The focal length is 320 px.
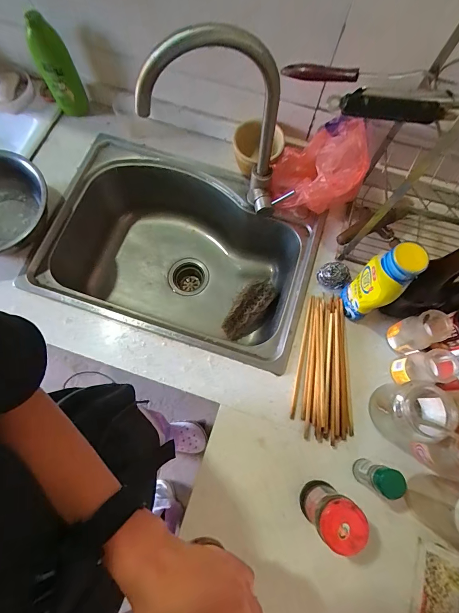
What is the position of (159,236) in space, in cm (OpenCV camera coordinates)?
(-20.6, -20.6, 94.0)

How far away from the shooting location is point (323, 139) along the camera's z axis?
639 mm

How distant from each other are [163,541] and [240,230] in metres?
0.78

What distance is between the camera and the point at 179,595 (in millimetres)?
264

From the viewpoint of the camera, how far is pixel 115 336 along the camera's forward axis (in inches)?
25.31

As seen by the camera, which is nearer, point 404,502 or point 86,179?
point 404,502

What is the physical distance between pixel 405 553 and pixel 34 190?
1.03 m

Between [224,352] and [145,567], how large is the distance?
40.1 centimetres

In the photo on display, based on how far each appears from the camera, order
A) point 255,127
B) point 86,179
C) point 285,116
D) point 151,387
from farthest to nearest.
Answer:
1. point 151,387
2. point 86,179
3. point 255,127
4. point 285,116

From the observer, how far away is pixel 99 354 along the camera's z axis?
0.64 m

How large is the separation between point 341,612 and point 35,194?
1011 millimetres

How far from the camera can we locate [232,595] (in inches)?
10.49

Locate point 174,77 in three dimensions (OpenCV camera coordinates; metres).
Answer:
(-0.102, -0.425, 0.596)

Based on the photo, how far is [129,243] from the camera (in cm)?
93.2

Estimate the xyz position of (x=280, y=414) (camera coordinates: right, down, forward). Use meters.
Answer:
(0.096, 0.203, 0.604)

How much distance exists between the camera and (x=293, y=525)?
55.5cm

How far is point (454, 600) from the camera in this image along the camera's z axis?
1.611 feet

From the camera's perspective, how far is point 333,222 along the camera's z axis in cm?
71.6

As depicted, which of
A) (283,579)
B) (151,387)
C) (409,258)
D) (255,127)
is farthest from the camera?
(151,387)

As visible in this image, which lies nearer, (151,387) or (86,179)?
(86,179)

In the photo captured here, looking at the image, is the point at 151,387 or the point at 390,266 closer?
the point at 390,266

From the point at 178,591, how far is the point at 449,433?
1.449 ft

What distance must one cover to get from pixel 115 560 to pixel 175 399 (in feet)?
3.55
